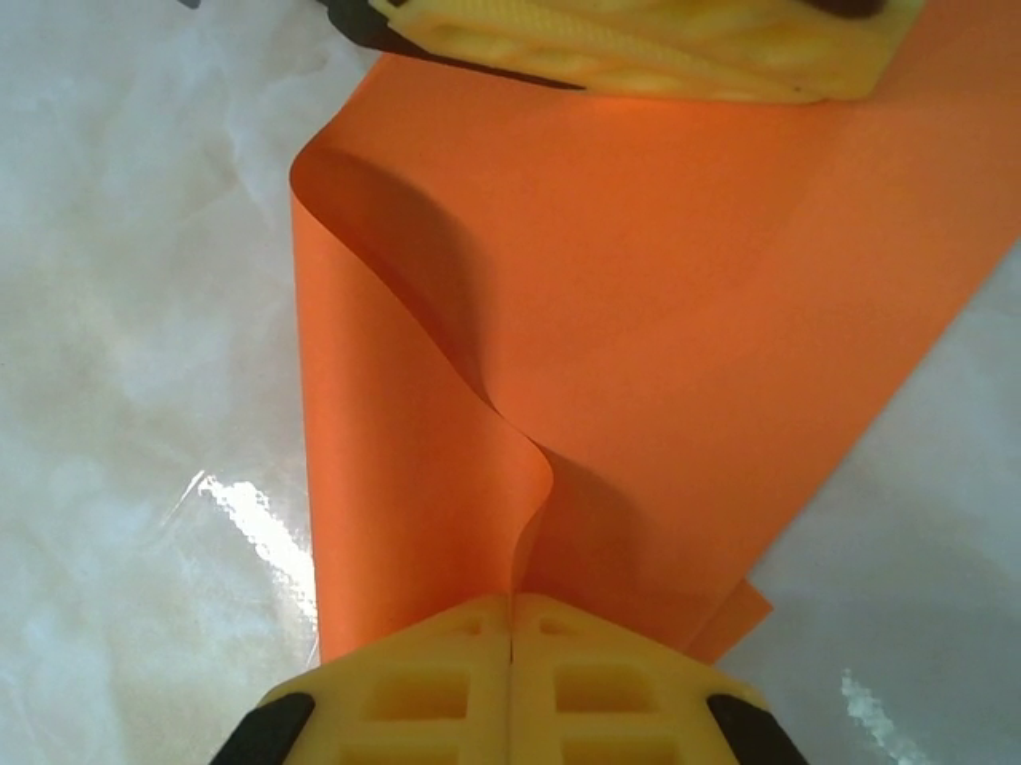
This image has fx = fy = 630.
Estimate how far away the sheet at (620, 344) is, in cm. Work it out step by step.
Real size ≈ 9.7 cm
Edge pixels: (303, 367), (949, 322)
Size in the image = √((949 - 303)² + (367 - 322)²) = 648 px
Depth = focal length · real size / size in the image = 630 · 9.7 / 648 = 9.4 cm
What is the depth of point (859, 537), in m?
0.088
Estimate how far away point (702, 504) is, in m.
0.091
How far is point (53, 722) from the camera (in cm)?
11.1
